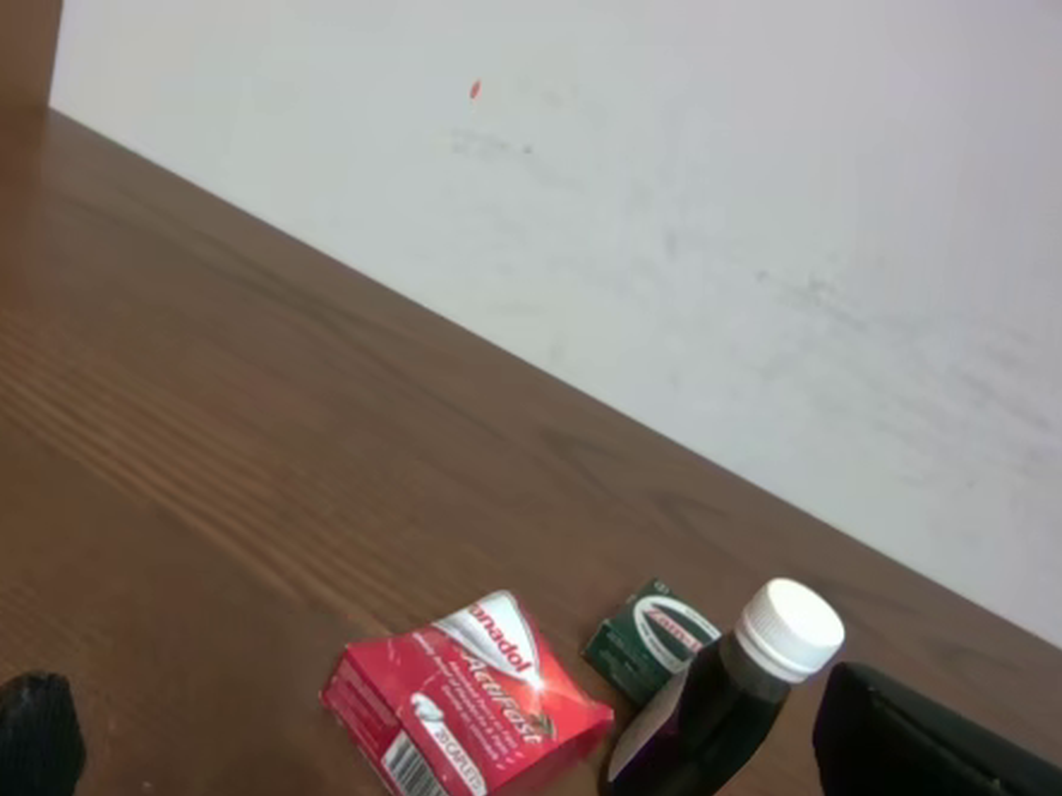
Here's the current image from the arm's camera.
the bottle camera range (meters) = 0.274
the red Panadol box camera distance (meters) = 0.272
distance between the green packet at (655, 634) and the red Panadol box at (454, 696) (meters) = 0.132
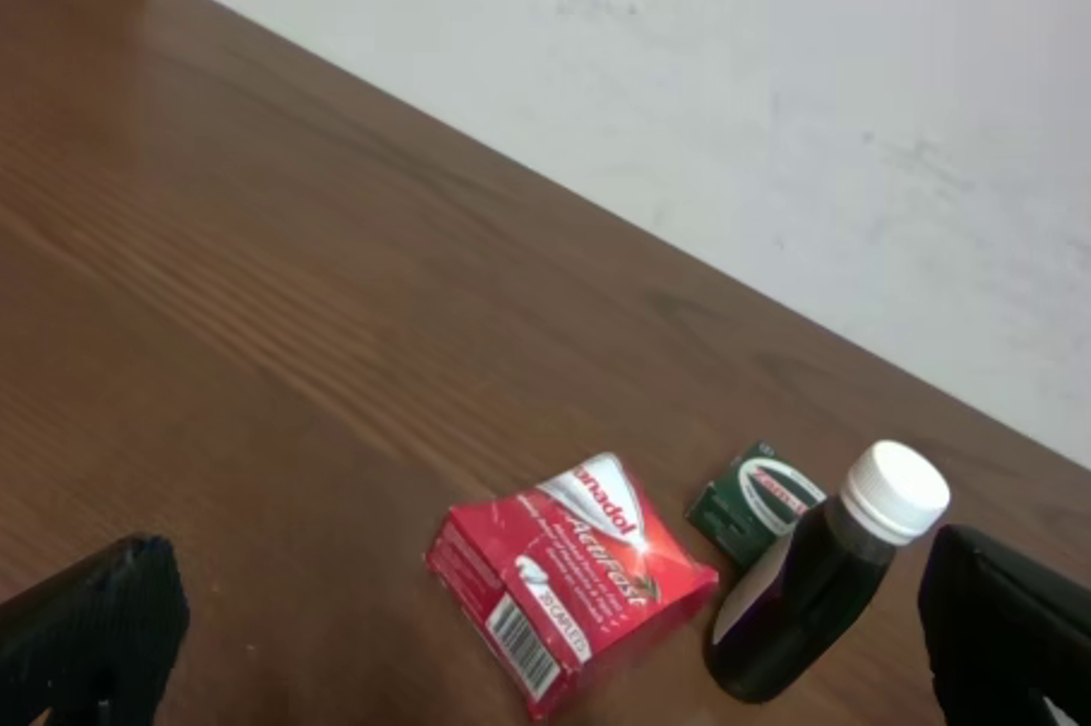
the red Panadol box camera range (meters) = 0.272
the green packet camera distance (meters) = 0.356
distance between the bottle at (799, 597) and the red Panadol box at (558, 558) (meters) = 0.087
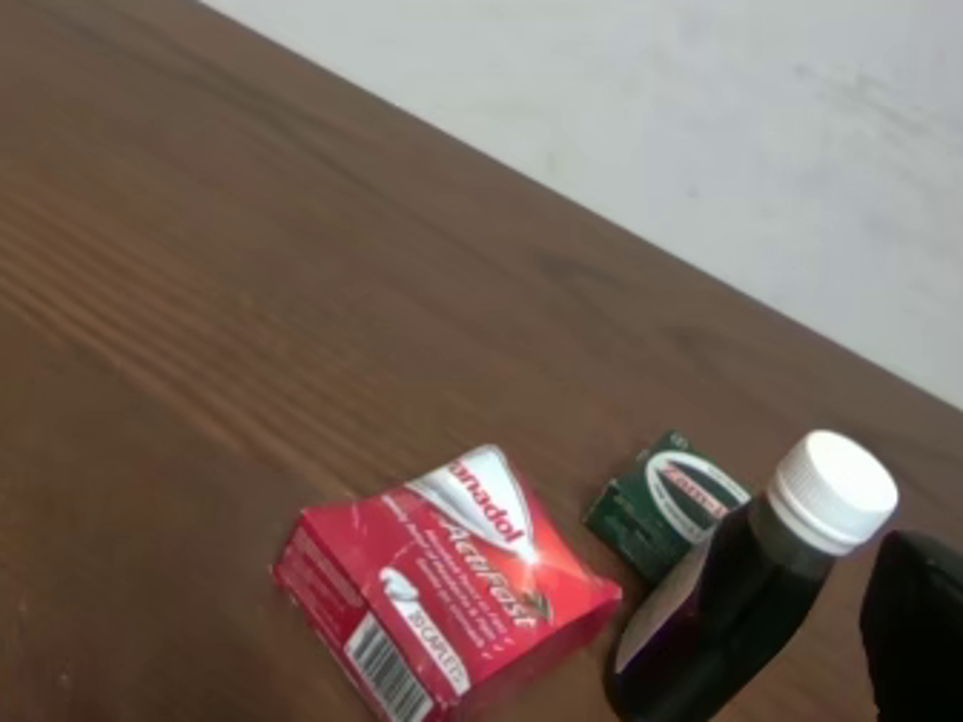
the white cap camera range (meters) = 0.257
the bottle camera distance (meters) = 0.274
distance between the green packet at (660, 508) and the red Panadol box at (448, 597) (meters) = 0.124
